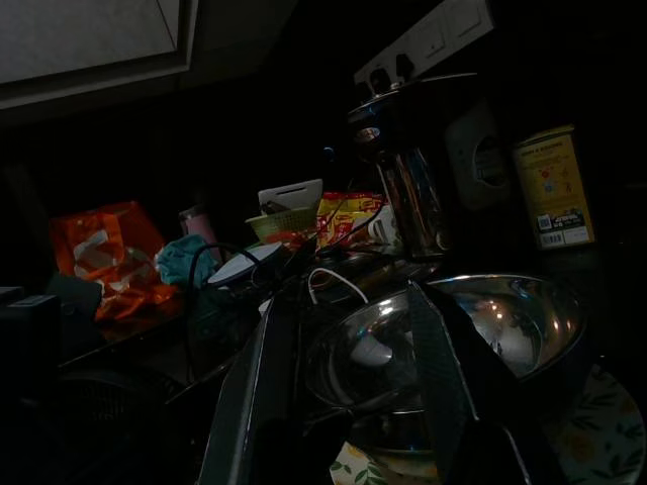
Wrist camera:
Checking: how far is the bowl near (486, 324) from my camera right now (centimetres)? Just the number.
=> 27.0
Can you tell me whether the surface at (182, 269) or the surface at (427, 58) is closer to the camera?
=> surface at (427, 58)
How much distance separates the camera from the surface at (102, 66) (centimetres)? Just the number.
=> 101.7
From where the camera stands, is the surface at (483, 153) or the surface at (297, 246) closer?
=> surface at (483, 153)
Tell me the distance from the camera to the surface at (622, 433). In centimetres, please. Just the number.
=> 21.4
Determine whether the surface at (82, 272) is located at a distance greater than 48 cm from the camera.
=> Yes.
